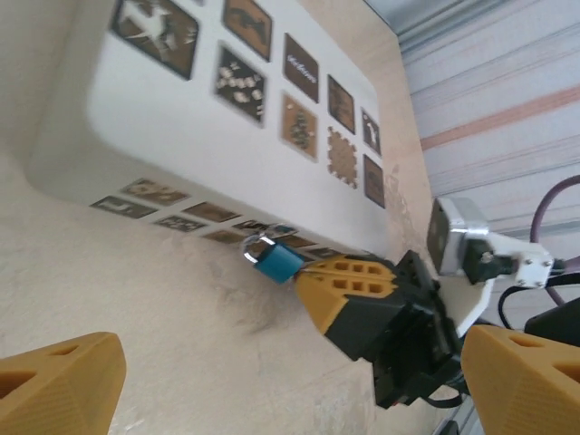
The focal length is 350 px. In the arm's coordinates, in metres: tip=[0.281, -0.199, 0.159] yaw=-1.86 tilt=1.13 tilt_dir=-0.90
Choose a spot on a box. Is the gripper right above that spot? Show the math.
Box: at (216, 120)
Where the gripper would land: (70, 347)
Offset right in the image ≈ 0.011 m
Offset up in the image ≈ 0.106 m
Image right, in the arm's axes = (cos(yaw), sin(yaw)) = (cos(-1.86), sin(-1.86)) = (-0.285, -0.958)
Image up, in the arm's axes = (-sin(yaw), cos(yaw)) = (0.958, -0.285)
Move = offset right × image right + offset up × image up = 0.011 × (-0.285, -0.958) + 0.106 × (0.958, -0.285) = (0.098, -0.041) m
New position = tip + move = (0.281, -0.199) + (0.098, -0.041) = (0.379, -0.240) m
Length of the move = √(0.098² + (-0.041)²) = 0.106 m
Lined up (within 0.02 m)? 0.106 ≥ 0.02, so no
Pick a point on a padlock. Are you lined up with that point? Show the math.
Padlock: at (278, 262)
Where the gripper would land: (70, 347)
Offset right in the image ≈ 0.096 m
Offset up in the image ≈ 0.056 m
Image right, in the arm's axes = (cos(yaw), sin(yaw)) = (cos(-1.86), sin(-1.86)) = (-0.285, -0.958)
Image up, in the arm's axes = (-sin(yaw), cos(yaw)) = (0.958, -0.285)
Move = offset right × image right + offset up × image up = 0.096 × (-0.285, -0.958) + 0.056 × (0.958, -0.285) = (0.026, -0.108) m
New position = tip + move = (0.281, -0.199) + (0.026, -0.108) = (0.307, -0.307) m
Length of the move = √(0.026² + (-0.108)²) = 0.111 m
Lined up (within 0.02 m)? 0.111 ≥ 0.02, so no
